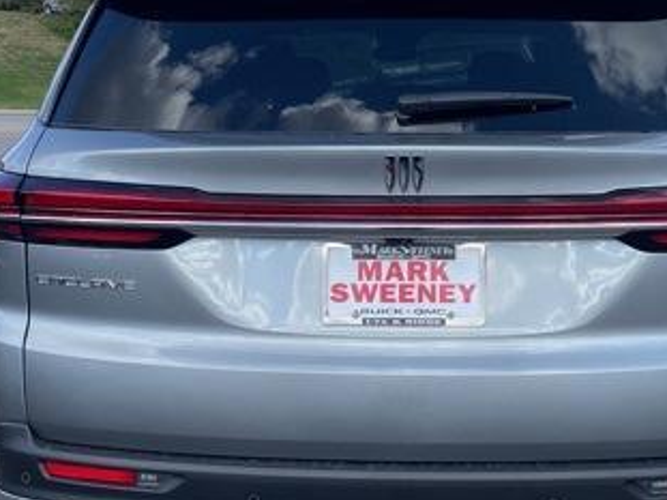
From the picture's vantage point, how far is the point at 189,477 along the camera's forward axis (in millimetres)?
2523

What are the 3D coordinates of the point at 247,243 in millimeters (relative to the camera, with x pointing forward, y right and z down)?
(2469, -188, -15)

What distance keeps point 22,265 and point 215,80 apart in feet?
2.06

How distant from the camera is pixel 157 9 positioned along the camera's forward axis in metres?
2.85

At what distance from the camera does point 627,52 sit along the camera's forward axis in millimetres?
2705

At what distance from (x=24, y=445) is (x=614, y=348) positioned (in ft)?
4.48

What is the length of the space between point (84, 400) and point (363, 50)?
106 centimetres

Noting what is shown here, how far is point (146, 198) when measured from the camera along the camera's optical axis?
248 centimetres

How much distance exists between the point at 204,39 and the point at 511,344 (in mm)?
1072

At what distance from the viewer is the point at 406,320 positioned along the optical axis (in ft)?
8.03

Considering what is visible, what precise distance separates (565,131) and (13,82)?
5179 cm

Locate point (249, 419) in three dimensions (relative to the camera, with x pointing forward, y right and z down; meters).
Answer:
(2.46, -0.18, 0.37)

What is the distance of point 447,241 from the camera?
2422mm

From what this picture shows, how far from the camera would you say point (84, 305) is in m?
2.55

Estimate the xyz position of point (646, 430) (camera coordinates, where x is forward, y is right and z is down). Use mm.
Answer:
(2418, 681, 391)

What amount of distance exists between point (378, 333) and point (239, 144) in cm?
52

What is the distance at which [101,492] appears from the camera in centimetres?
261

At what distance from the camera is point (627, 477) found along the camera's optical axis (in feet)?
8.06
